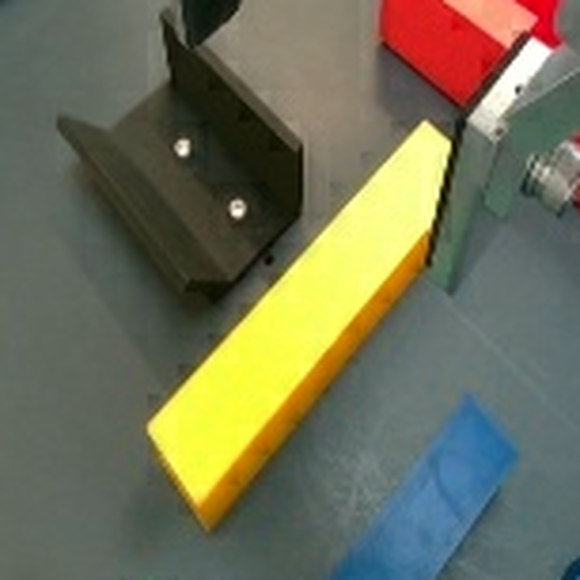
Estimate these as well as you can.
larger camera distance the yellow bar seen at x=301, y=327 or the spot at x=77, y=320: spot at x=77, y=320
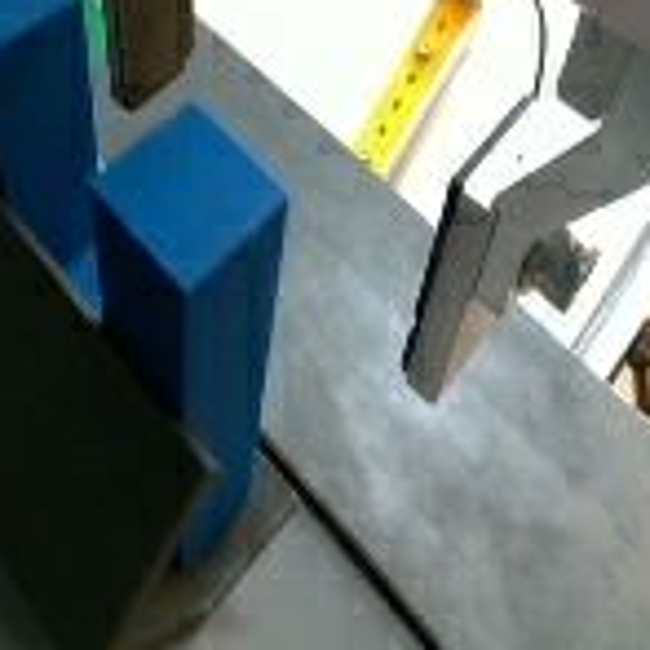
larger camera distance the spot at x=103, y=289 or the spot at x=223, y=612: spot at x=223, y=612
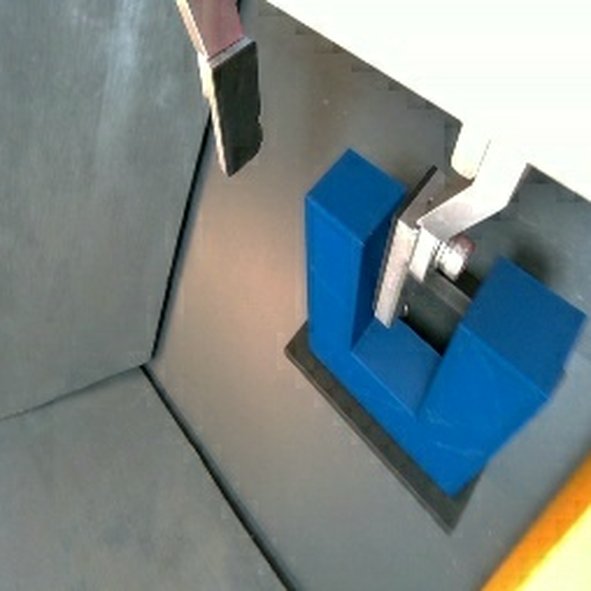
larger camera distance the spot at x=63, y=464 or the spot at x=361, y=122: spot at x=63, y=464
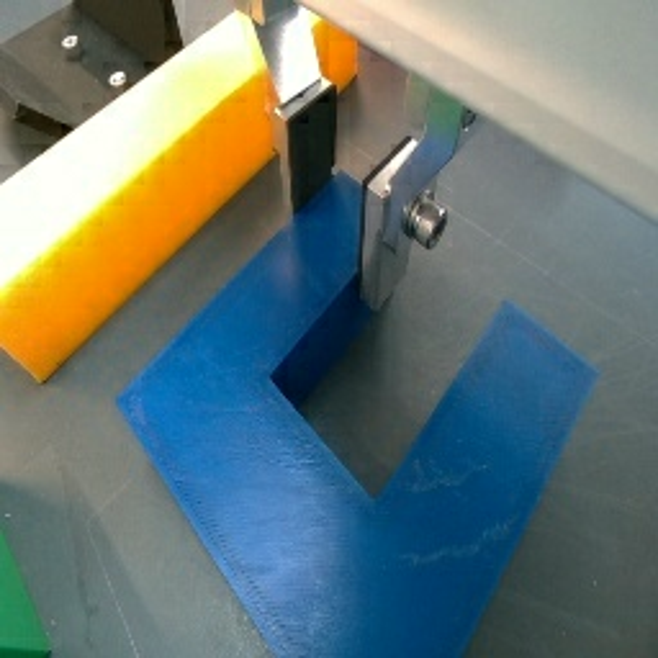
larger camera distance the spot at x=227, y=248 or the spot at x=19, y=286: spot at x=227, y=248
